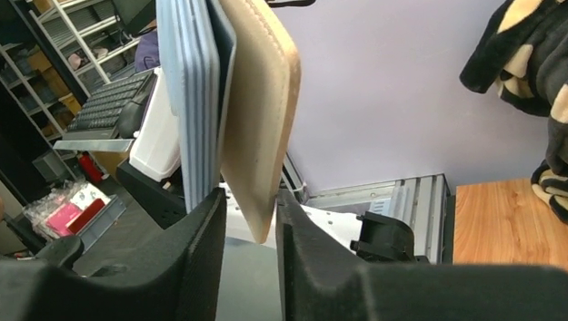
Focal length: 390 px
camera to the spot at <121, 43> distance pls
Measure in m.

4.19

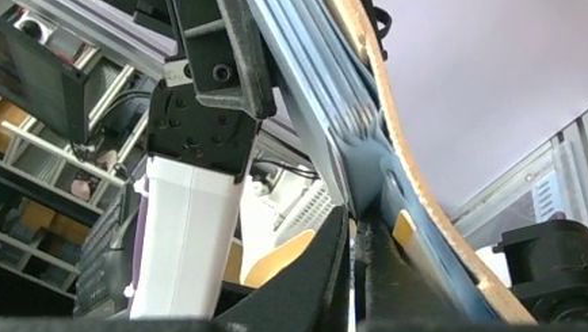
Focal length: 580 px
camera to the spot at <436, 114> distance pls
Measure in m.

0.70

